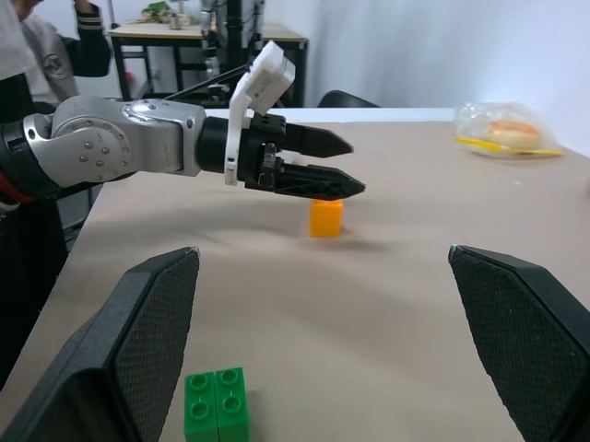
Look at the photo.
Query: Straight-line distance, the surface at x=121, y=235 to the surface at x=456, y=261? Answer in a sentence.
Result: The distance from the surface at x=121, y=235 to the surface at x=456, y=261 is 33.3 centimetres.
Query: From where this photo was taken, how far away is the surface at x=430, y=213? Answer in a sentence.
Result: The surface at x=430, y=213 is at a depth of 42.5 centimetres.
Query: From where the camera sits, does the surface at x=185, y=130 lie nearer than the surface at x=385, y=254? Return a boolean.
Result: true
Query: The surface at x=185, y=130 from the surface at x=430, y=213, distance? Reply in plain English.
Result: Straight-line distance, the surface at x=185, y=130 to the surface at x=430, y=213: 29.1 centimetres.
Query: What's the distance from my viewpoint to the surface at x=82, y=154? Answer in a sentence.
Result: In camera coordinates, the surface at x=82, y=154 has a depth of 26.7 centimetres.
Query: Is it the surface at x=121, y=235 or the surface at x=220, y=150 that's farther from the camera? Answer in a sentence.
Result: For the surface at x=121, y=235 versus the surface at x=220, y=150, the deeper object is the surface at x=121, y=235.
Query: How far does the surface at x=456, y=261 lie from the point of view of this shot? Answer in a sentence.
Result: From where the picture was taken, the surface at x=456, y=261 is about 9.9 centimetres away.
